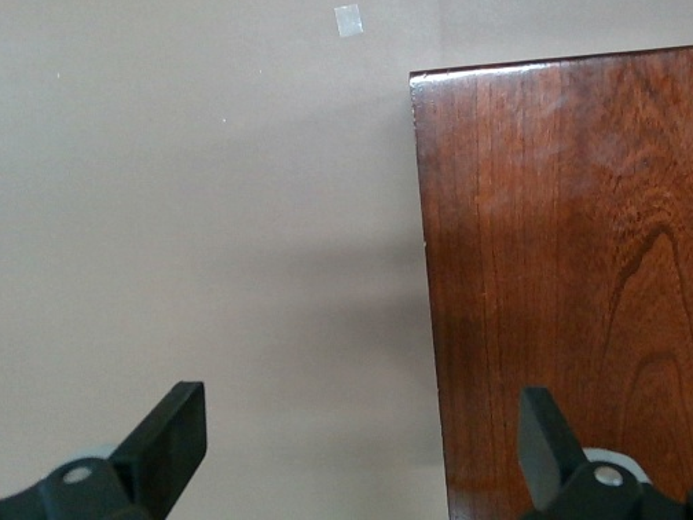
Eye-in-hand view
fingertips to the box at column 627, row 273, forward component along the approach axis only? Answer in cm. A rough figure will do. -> 19 cm
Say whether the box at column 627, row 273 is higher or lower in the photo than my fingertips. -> higher
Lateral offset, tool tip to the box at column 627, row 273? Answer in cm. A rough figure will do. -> 16 cm right
